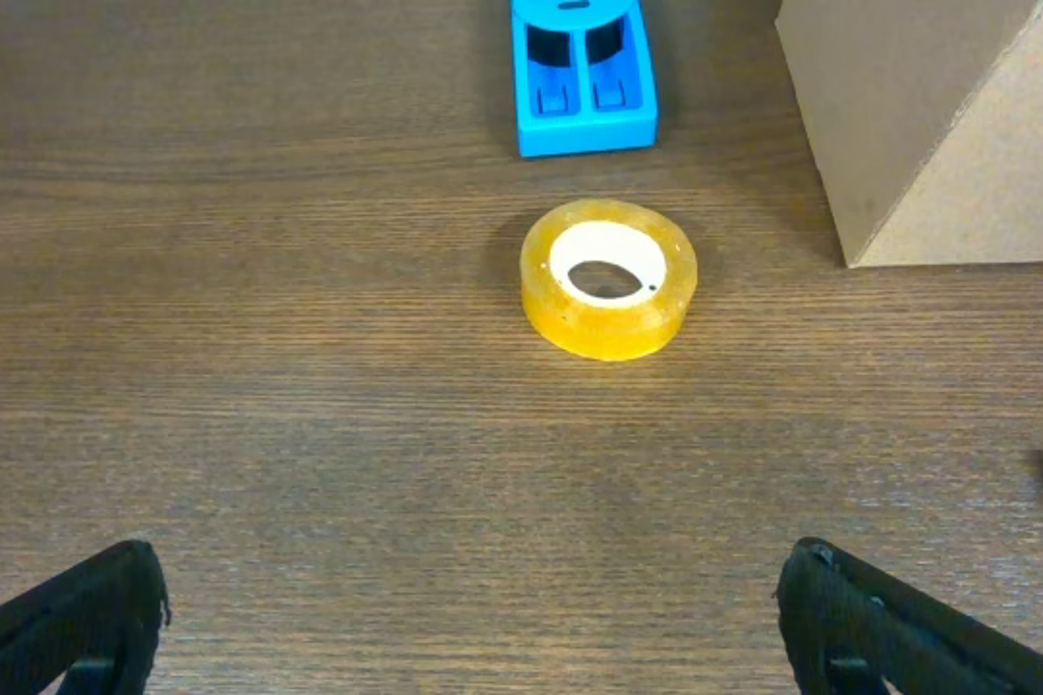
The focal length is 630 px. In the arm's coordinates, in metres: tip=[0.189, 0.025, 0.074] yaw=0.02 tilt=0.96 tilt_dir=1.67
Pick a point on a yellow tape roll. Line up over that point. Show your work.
Yellow tape roll: at (613, 232)
Spot straight below the gripper: (511, 625)
Offset right in the picture: about 0.037 m
Offset up in the picture: about 0.120 m
Picture right, in the arm's axes = (cos(yaw), sin(yaw)) = (cos(0.02), sin(0.02)) = (1.000, 0.020)
Picture up, in the arm's axes = (-sin(yaw), cos(yaw)) = (-0.020, 1.000)
Move = offset right * picture right + offset up * picture up = 0.037 * (1.000, 0.020) + 0.120 * (-0.020, 1.000) = (0.035, 0.121) m
New position = tip + move = (0.189, 0.025) + (0.035, 0.121) = (0.224, 0.146) m
Length of the move = sqrt(0.035^2 + 0.121^2) = 0.126 m
Lined up already (within 0.02 m)? 0.126 >= 0.02, so no
